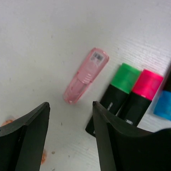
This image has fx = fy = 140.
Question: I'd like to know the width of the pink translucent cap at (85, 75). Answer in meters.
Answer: Maybe 0.026 m.

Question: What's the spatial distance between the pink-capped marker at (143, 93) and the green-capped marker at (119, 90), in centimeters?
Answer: The distance is about 2.8 cm.

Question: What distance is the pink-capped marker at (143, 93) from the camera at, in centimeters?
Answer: Roughly 16.8 cm.

